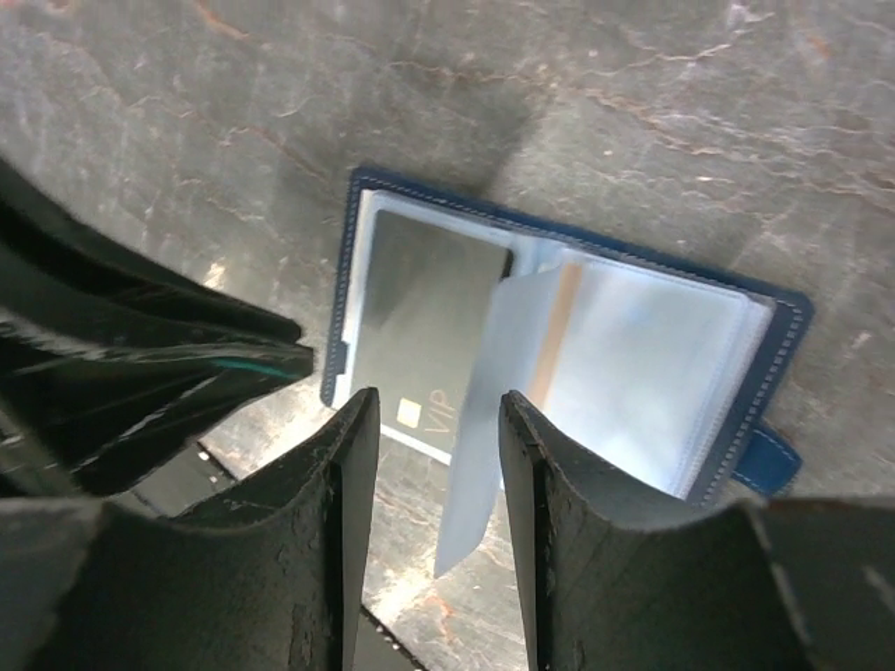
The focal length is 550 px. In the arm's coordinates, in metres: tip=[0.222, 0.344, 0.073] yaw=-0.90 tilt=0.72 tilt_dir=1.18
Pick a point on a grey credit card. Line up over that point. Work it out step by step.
Grey credit card: pixel (434, 276)
Where the gripper would land: (502, 342)
Error right in the picture: about -0.027 m
Error up in the picture: about 0.024 m
Picture right, in the arm's axes = (cos(yaw), sin(yaw)) = (cos(-0.90), sin(-0.90)) = (0.622, -0.783)
Picture up, in the arm's axes = (-sin(yaw), cos(yaw)) = (0.783, 0.622)
Move = error right * picture right + error up * picture up = -0.027 * (0.622, -0.783) + 0.024 * (0.783, 0.622) = (0.002, 0.036) m
New position = tip + move = (0.222, 0.344) + (0.002, 0.036) = (0.224, 0.380) m
Length of the move = sqrt(0.002^2 + 0.036^2) = 0.036 m
Lined up already (within 0.02 m)? 0.036 >= 0.02, so no
